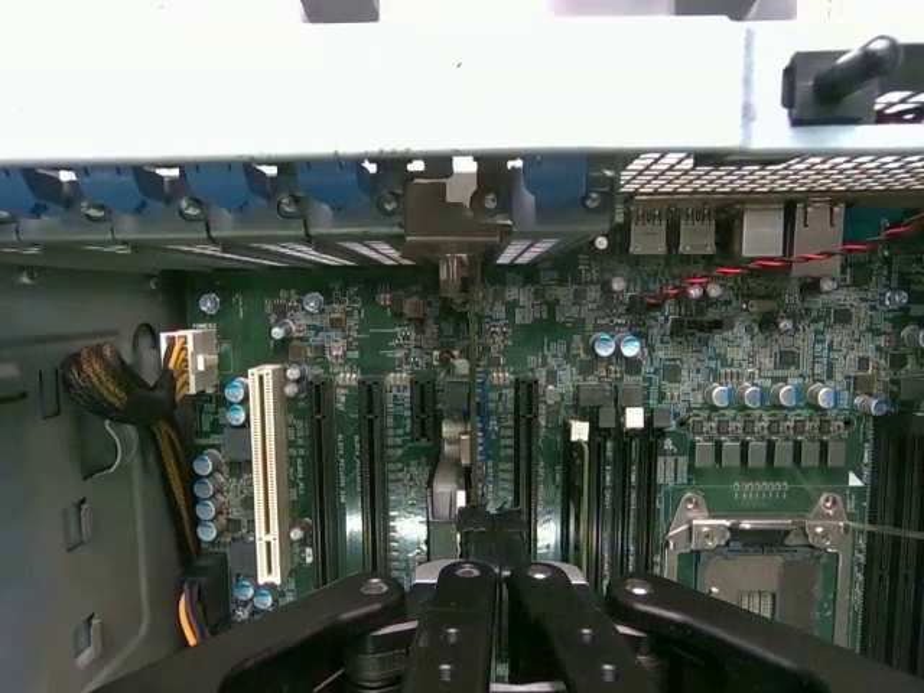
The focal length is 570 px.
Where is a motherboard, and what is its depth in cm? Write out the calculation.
Pixel: (685, 439)
Edges: (196, 437), (873, 447)
Span in pixels = √((873 - 196)² + (447 - 437)²) = 677 px
Physical span ≈ 27.4 cm
Depth = focal length × physical span / span in pixels = 570 × 27.4 / 677 = 23.1 cm
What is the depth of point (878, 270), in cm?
22.0
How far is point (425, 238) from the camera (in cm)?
11.7
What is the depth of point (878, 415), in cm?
22.3
